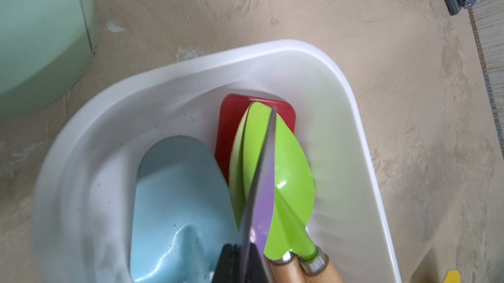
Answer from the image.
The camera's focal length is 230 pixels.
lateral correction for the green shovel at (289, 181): right
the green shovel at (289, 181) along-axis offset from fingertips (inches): 2.7
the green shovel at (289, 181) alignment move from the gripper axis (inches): 1.4 right, 0.8 down
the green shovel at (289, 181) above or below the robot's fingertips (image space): above
